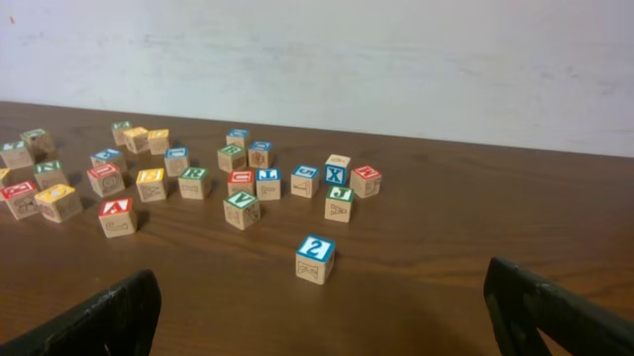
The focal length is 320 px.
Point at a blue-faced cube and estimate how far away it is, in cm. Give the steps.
Position in the image: (304, 177)
Edge pixels: (304, 165), (304, 196)
Apparent size = 196 - 165 = 31 px
Real size ≈ 4.1 cm
Distance from the camera = focal length * real size / apparent size = 320 * 4.1 / 31 = 42.3 cm
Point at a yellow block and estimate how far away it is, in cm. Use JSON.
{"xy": [57, 191], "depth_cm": 36.7}
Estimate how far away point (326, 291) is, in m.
0.299
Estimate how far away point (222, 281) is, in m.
0.305
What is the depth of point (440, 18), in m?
0.504
